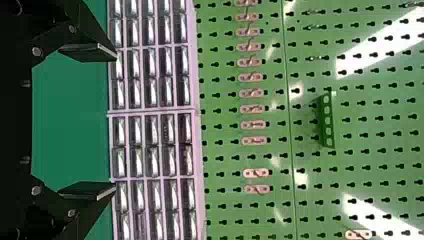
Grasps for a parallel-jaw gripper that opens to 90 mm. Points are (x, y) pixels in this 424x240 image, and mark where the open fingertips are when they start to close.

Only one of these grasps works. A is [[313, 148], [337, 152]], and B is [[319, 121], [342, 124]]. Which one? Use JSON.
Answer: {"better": "B", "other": "slips"}

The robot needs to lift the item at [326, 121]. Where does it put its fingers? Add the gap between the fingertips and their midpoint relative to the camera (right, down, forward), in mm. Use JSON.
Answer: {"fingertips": [[317, 127], [341, 116]], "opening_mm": 75, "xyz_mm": [332, 0, 613]}

